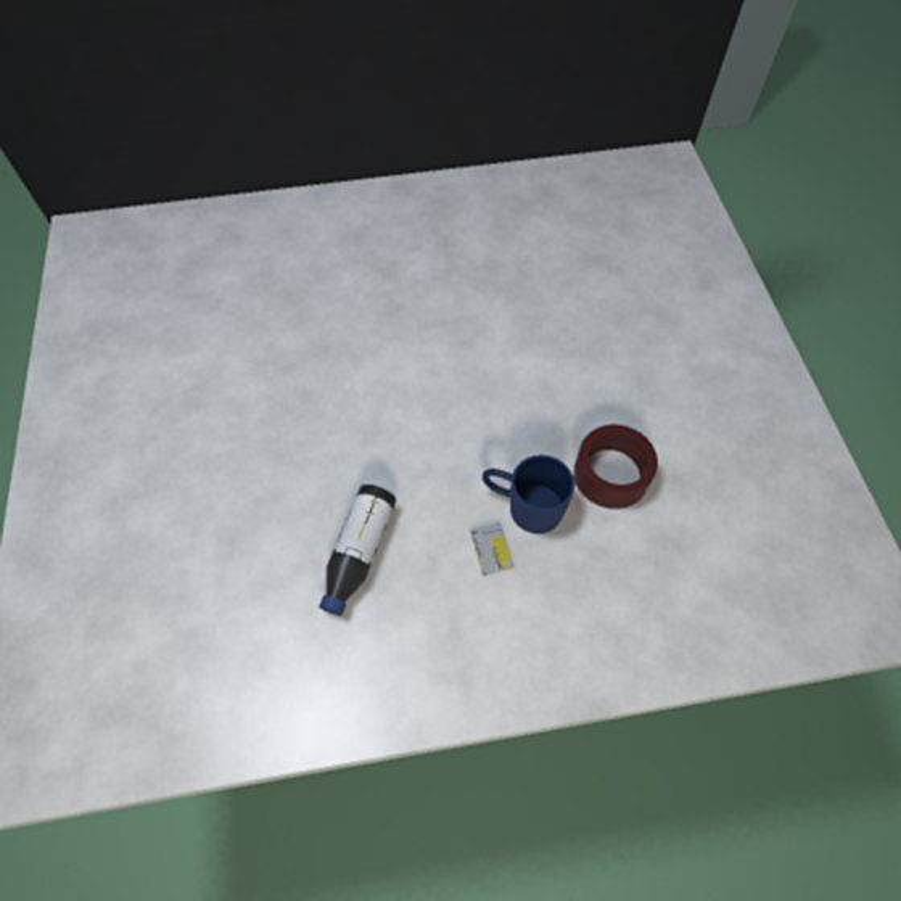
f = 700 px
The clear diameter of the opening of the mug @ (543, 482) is 7.0 cm.
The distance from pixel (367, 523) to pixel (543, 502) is 23.0 cm.
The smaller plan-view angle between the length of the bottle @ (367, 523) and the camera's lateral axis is 72 degrees.
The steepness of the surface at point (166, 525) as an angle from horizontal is 0 degrees.
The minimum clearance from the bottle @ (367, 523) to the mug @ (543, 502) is 11.2 cm.
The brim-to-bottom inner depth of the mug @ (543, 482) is 7.1 cm.
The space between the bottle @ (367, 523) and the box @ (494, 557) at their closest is 10.1 cm.
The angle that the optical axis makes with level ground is 61 degrees.
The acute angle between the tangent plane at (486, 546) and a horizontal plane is 1 degree.
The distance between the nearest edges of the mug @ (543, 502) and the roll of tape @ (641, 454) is 2.6 cm.
